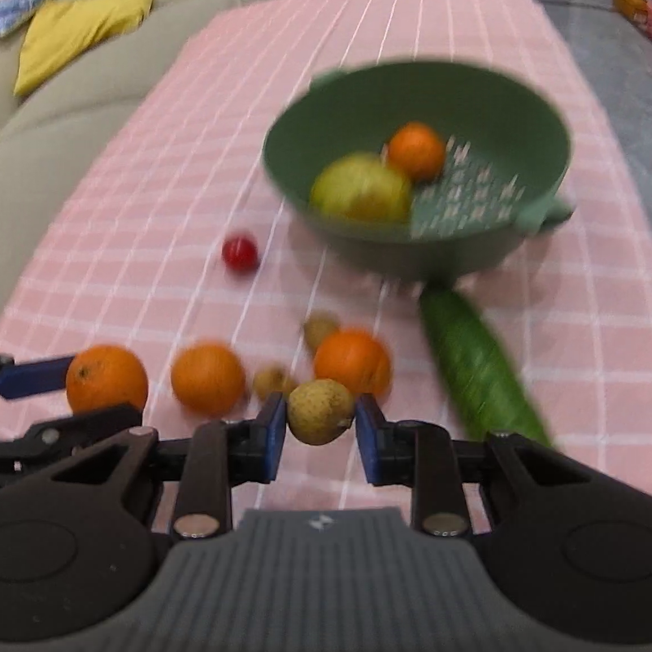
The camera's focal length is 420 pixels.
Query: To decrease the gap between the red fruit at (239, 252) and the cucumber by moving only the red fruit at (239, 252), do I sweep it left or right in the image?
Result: Right
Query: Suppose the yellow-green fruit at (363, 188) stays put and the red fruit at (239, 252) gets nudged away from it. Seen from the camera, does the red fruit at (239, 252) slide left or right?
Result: Left
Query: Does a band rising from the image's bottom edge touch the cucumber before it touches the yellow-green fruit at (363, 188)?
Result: Yes
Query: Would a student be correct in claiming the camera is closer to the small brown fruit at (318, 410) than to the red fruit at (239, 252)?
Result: Yes
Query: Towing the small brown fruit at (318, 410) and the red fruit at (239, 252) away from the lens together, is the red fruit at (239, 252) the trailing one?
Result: No
